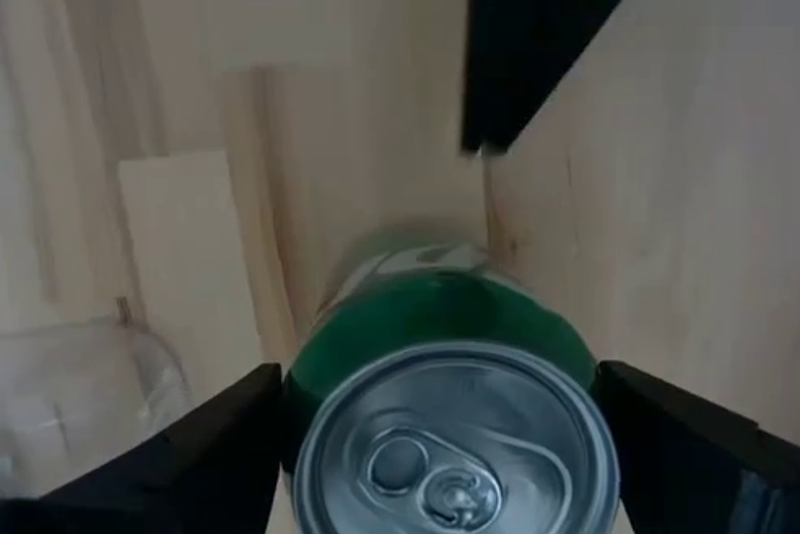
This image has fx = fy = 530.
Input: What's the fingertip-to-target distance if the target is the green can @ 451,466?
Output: 2.5 centimeters.
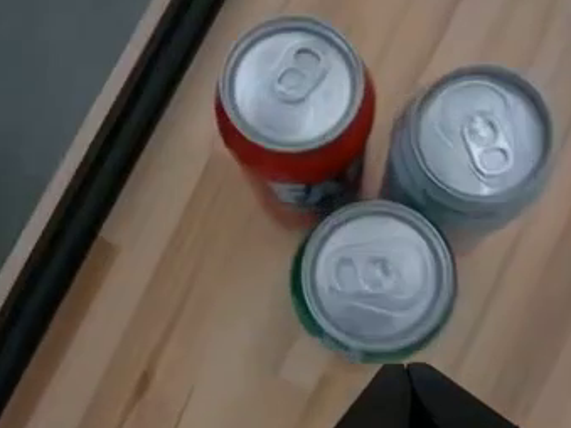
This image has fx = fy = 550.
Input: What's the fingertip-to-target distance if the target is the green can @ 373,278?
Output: 8.9 centimeters.
